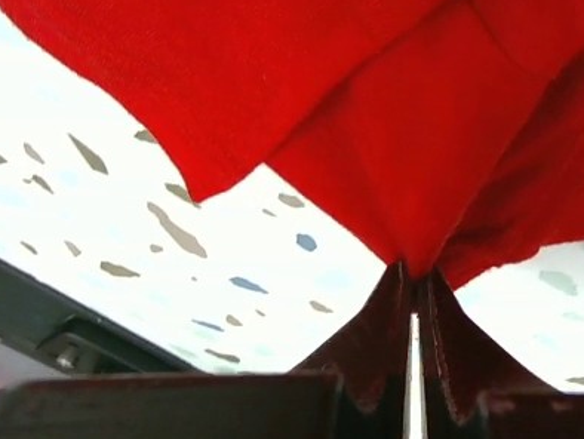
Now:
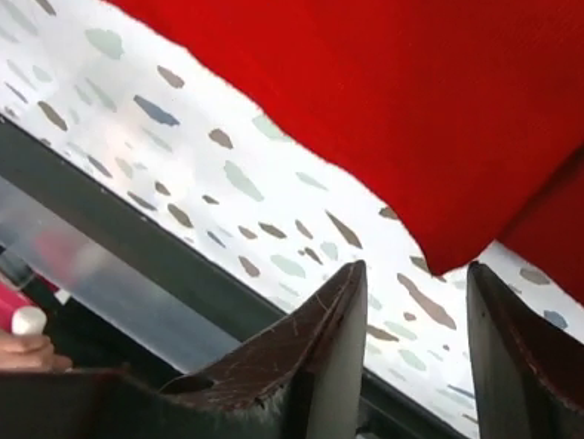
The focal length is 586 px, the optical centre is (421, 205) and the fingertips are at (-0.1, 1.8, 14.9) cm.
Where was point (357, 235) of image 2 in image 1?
[103, 159]
